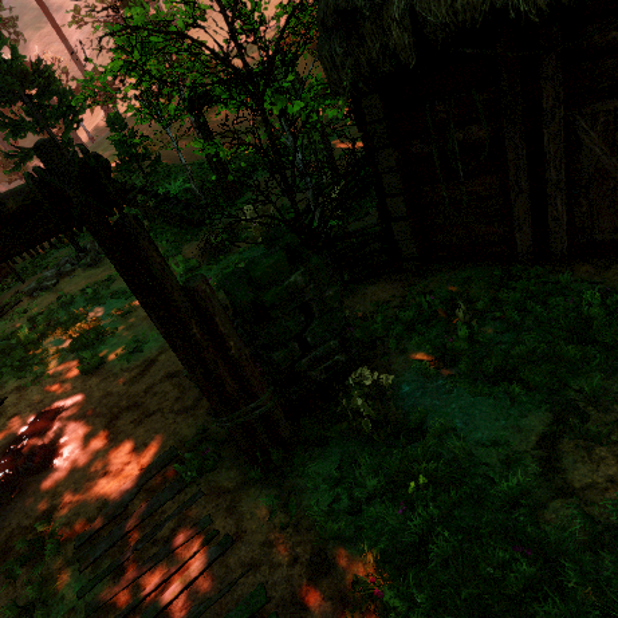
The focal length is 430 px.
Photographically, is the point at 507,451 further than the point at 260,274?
No

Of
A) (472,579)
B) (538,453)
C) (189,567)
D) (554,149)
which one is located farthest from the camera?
(554,149)

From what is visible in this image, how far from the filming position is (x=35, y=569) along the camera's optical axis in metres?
4.84

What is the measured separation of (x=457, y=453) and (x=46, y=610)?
14.9 feet

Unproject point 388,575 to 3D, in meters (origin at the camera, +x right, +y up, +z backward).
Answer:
(0.63, -2.12, -3.24)

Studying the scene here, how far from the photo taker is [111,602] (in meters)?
4.17

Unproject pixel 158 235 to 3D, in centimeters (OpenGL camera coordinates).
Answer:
(-512, 246, -1503)

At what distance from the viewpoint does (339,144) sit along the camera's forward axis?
17114 millimetres

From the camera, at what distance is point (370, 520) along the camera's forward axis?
3652mm

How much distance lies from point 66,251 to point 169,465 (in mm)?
16336

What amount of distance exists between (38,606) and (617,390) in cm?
636

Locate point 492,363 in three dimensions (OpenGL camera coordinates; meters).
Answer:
(2.11, -0.65, -4.84)

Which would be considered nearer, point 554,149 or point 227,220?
point 554,149

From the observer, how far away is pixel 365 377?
14.5 feet

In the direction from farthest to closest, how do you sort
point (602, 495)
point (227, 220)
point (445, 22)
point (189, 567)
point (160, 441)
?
point (227, 220)
point (160, 441)
point (445, 22)
point (189, 567)
point (602, 495)

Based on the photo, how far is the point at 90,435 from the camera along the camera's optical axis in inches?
269

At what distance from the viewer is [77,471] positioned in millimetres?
6172

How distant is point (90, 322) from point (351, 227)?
683cm

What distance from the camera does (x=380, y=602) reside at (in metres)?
3.10

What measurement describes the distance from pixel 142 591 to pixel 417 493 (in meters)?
2.93

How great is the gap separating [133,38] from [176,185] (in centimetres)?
1198

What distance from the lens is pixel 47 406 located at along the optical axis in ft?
26.5

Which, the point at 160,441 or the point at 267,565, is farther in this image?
the point at 160,441
